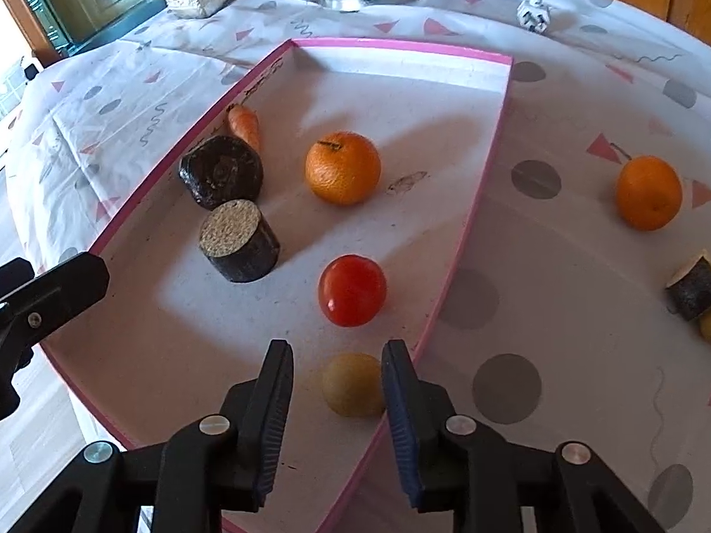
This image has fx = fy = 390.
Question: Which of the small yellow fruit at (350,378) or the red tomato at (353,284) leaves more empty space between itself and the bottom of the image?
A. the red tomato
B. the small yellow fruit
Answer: A. the red tomato

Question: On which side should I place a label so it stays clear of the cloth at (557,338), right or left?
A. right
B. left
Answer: B. left

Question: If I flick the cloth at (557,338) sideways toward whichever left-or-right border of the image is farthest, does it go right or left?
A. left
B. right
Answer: A. left

